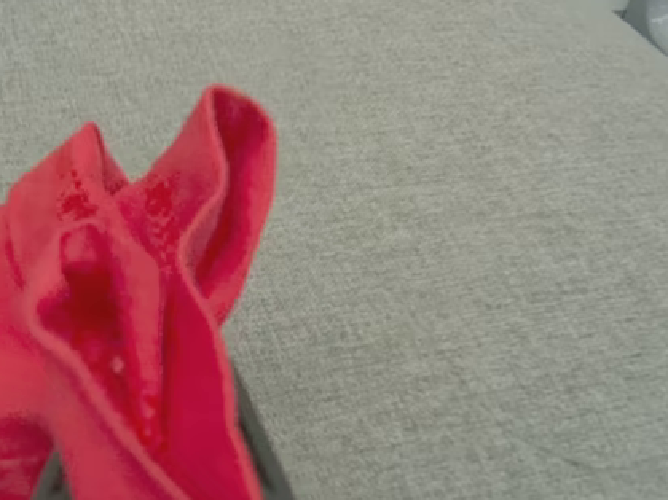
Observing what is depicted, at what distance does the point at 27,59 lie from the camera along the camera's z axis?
0.745 feet

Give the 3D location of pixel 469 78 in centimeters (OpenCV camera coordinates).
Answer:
(3.9, -5.1, 26.0)

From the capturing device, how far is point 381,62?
258 mm

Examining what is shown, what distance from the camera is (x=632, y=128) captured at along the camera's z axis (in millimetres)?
259

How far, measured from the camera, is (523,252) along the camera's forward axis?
0.683ft

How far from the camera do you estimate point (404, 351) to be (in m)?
0.18

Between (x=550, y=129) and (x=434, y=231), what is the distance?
6.3cm

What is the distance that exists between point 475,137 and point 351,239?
6.0 cm

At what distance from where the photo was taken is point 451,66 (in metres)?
0.26

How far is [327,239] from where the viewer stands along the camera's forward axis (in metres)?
0.20

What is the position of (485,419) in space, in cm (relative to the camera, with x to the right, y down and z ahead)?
(3.0, 3.5, 17.0)

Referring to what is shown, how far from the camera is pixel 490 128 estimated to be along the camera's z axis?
24.3cm

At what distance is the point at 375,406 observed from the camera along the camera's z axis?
16.6 cm

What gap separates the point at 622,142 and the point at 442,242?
7.7cm

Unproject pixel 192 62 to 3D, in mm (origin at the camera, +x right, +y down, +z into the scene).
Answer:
(-42, -57, 239)
